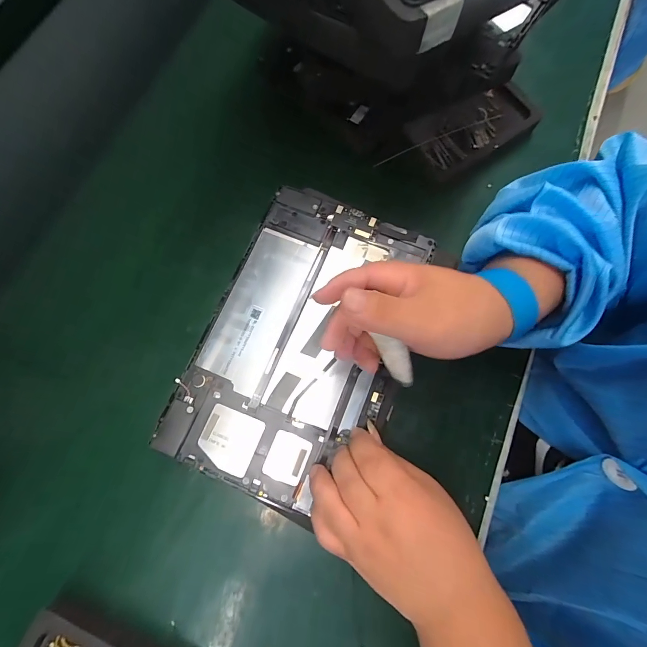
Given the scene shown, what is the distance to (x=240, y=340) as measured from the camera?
0.28m

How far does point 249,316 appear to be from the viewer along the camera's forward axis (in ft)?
0.92

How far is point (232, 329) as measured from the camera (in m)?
0.28

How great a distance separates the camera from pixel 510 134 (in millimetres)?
373

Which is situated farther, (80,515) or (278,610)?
(80,515)

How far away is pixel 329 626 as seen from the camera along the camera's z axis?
10.60 inches

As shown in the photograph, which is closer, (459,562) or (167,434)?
(459,562)

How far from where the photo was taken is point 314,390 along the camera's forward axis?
0.869ft

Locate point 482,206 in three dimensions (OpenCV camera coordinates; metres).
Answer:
(0.180, -0.133, 0.391)

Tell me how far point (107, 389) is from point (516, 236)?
40.2 cm

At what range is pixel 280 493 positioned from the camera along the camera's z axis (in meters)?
0.24

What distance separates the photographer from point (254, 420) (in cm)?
25.9

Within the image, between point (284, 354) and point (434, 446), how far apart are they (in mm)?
159

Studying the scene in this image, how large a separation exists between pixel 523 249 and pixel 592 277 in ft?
0.14

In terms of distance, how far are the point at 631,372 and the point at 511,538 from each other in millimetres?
175

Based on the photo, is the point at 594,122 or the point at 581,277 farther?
the point at 594,122

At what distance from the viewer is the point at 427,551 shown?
193 millimetres

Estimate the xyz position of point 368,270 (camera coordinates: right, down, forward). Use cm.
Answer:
(2.7, -3.2, 20.8)

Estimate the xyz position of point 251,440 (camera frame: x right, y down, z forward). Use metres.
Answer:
(-0.054, 0.087, 0.255)

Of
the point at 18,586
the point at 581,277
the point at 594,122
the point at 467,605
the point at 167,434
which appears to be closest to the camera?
the point at 467,605

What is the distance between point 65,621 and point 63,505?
0.292 ft

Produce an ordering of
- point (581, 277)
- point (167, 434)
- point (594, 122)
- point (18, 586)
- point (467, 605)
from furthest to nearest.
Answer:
point (594, 122) → point (18, 586) → point (167, 434) → point (581, 277) → point (467, 605)

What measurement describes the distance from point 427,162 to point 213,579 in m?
0.44
